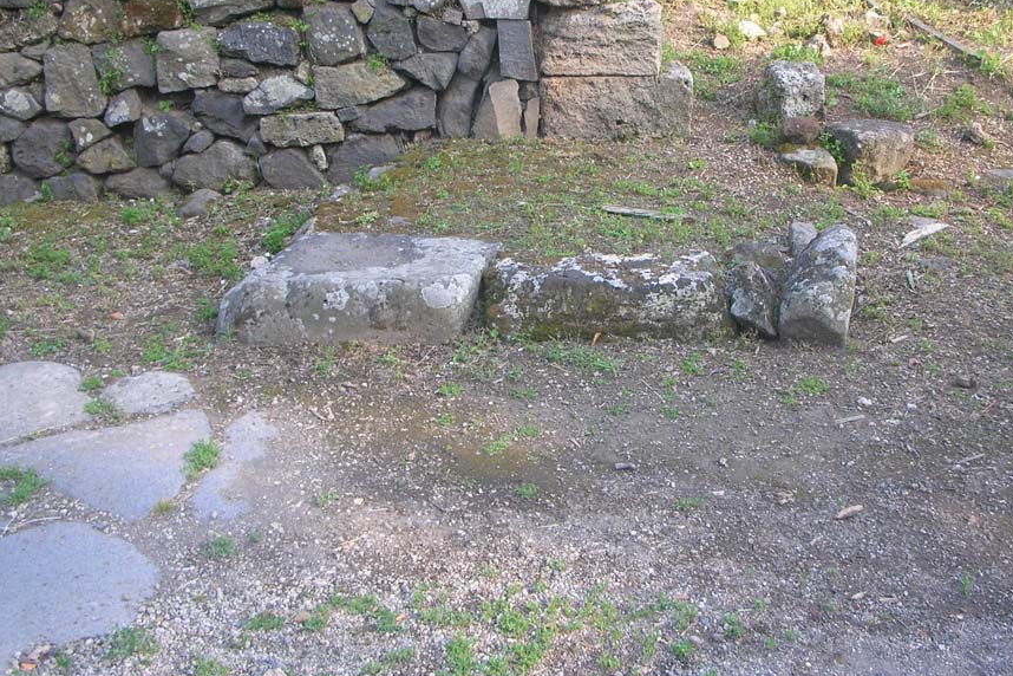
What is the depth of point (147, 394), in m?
4.10
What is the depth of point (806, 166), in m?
6.14
